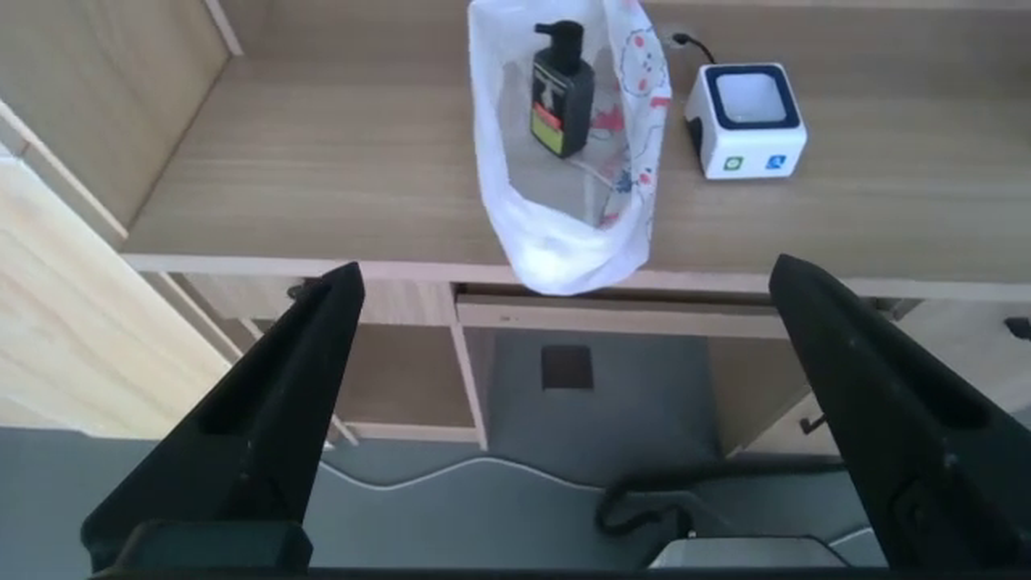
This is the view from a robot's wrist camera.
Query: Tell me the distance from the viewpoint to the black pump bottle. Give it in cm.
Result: Roughly 50.6 cm
